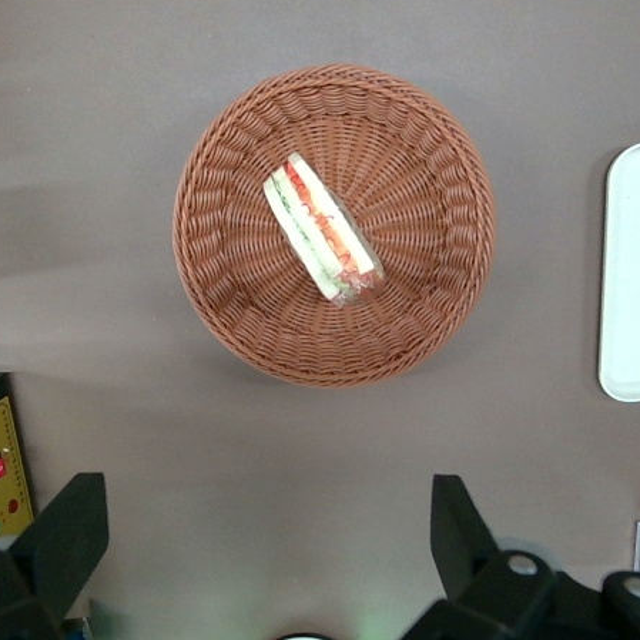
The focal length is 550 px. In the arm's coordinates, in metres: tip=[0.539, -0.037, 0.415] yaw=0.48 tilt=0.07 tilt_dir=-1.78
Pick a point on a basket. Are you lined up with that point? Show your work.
Basket: pixel (378, 140)
Where the gripper would land: (317, 268)
Error right in the picture: about 0.059 m
Error up in the picture: about 0.125 m
Picture right, in the arm's axes = (cos(yaw), sin(yaw)) = (cos(0.48), sin(0.48)) = (0.887, 0.462)
Picture up, in the arm's axes = (-sin(yaw), cos(yaw)) = (-0.462, 0.887)
Move = error right * picture right + error up * picture up = 0.059 * (0.887, 0.462) + 0.125 * (-0.462, 0.887) = (-0.005, 0.138) m
New position = tip + move = (0.539, -0.037) + (-0.005, 0.138) = (0.534, 0.101) m
Distance to move = sqrt((-0.005)^2 + 0.138^2) = 0.138 m
Lined up (within 0.02 m)? 0.138 >= 0.02, so no
